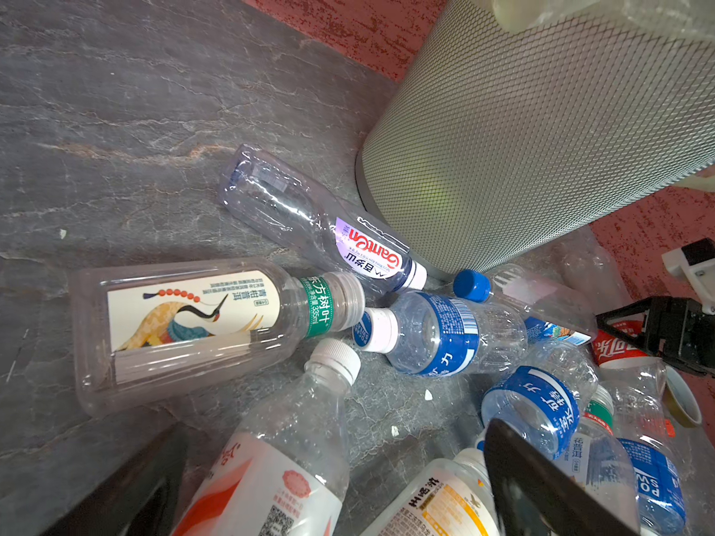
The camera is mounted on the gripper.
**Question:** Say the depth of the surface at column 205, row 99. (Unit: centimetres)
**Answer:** 28.1cm from the camera.

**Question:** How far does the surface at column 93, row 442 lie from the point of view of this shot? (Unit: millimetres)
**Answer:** Depth: 143mm.

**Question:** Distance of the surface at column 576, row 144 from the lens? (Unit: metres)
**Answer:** Close to 0.212m.

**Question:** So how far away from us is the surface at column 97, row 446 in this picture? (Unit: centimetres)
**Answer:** It's 14.4cm away.

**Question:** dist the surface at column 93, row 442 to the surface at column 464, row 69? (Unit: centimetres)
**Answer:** They're about 31.2cm apart.

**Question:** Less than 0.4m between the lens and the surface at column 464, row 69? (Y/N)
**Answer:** Y.

